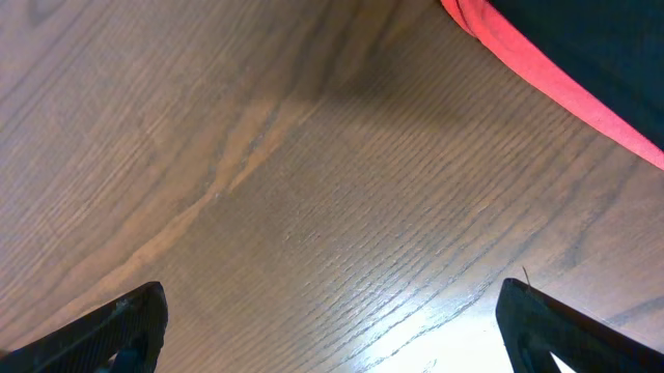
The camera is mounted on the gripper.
The spot at (405, 324) lies at roughly 22.7 cm from the camera.
In the depth comparison of the spot at (142, 149) and the spot at (322, 104), the closer one is the spot at (322, 104).
Looking through the camera, the spot at (192, 354) is about 27.4 cm away.
